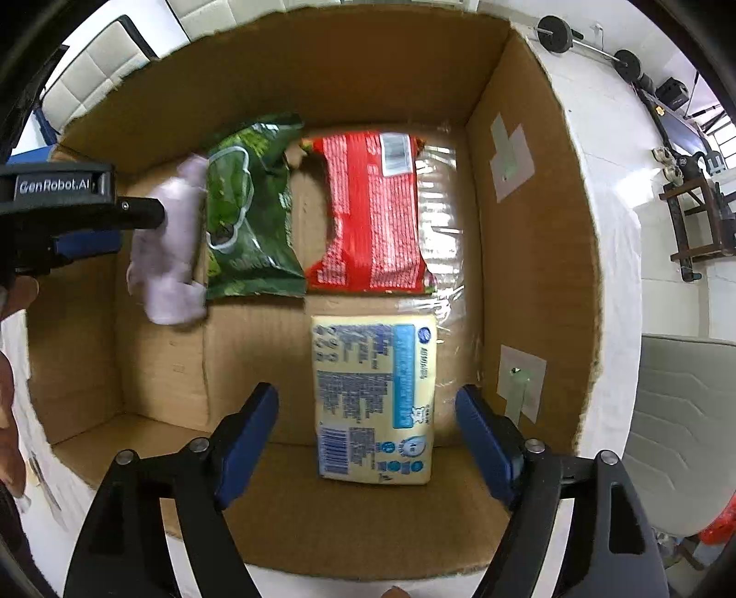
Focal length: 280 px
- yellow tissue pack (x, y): <372, 400>
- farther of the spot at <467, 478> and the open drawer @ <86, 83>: not in view
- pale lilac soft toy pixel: <170, 243>
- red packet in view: YES
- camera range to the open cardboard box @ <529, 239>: 11.0 cm
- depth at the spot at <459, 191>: 16.8 cm
